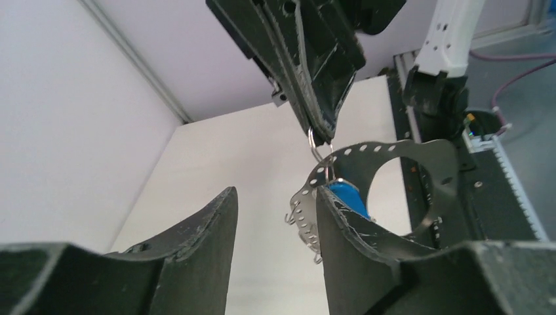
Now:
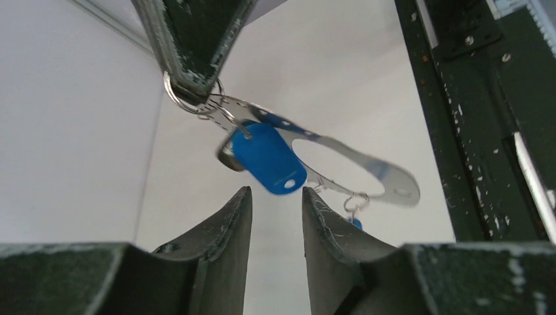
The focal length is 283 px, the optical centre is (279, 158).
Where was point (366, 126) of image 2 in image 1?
hidden
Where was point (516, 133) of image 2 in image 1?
hidden
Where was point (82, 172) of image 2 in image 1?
[68, 196]
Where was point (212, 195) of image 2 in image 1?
hidden
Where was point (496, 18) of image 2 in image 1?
[471, 152]
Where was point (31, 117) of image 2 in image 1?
[44, 131]
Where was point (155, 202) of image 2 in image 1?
[129, 244]
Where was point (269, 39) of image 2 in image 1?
[281, 120]
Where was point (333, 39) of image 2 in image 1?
[338, 135]
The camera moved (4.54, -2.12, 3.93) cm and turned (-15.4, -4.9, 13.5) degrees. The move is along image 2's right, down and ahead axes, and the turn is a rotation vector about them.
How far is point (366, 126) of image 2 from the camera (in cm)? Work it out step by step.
Match in image 1: hidden, so can't triangulate
Depth: about 45.7 cm
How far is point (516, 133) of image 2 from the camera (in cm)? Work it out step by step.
Match in image 1: hidden, so can't triangulate
Depth: about 33.5 cm
